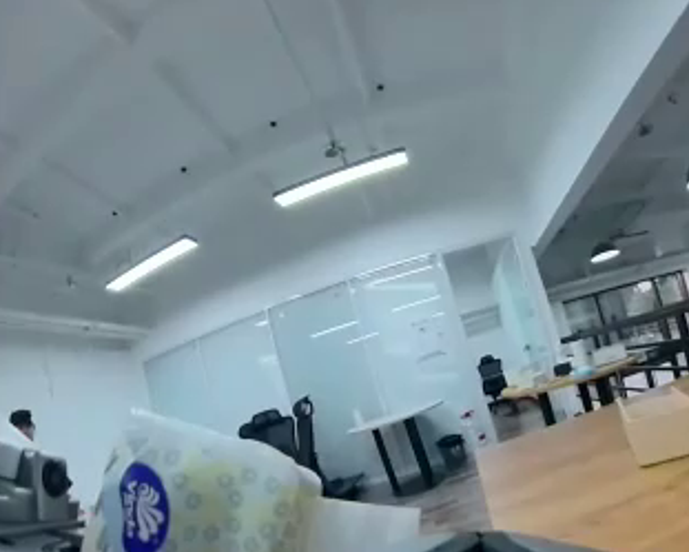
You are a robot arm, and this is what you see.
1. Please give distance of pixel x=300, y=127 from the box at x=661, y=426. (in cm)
380.4
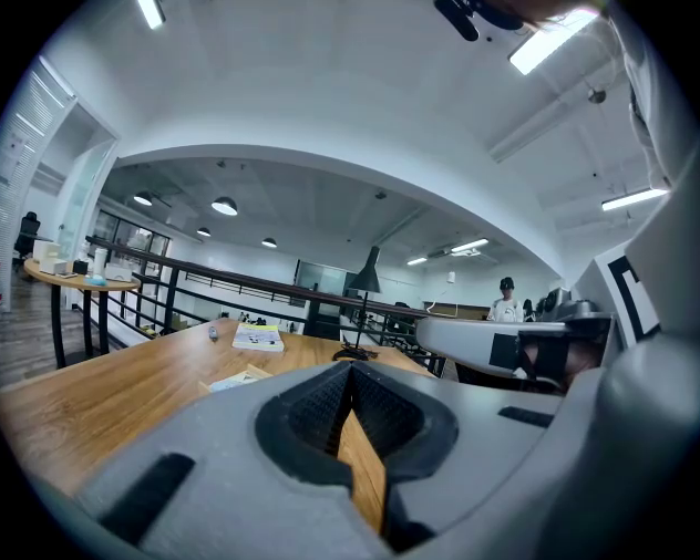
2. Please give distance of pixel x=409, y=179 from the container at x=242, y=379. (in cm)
175.1
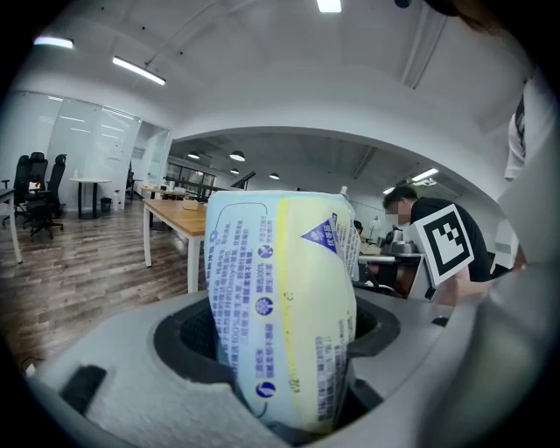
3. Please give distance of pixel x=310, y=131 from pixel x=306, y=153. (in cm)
431.5
